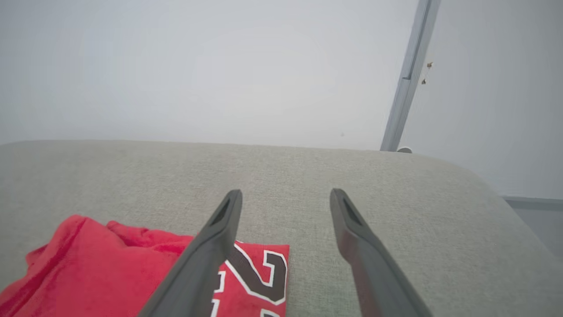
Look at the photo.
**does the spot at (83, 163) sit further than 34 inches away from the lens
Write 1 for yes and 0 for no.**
0

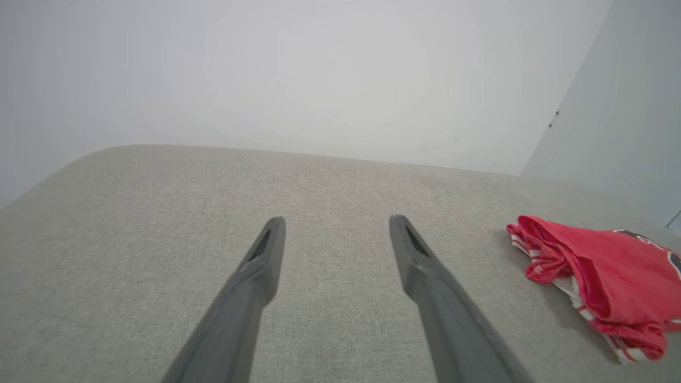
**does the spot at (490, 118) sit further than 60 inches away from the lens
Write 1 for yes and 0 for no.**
0

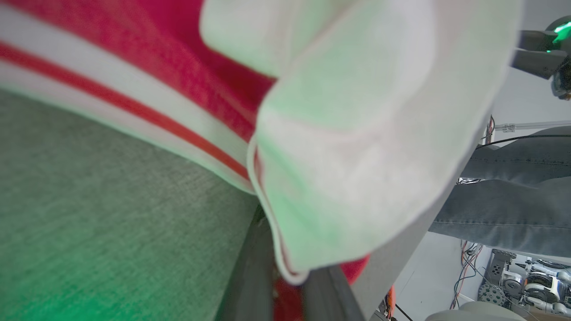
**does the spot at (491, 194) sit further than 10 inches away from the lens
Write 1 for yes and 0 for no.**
1

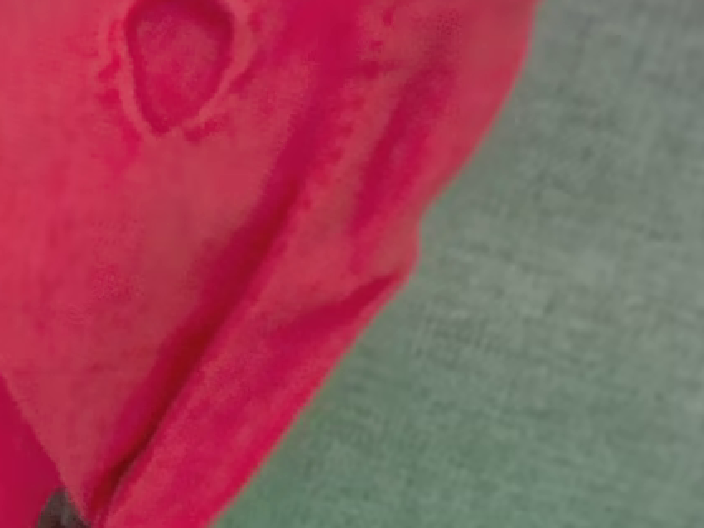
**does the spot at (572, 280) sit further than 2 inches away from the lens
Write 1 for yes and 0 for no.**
1

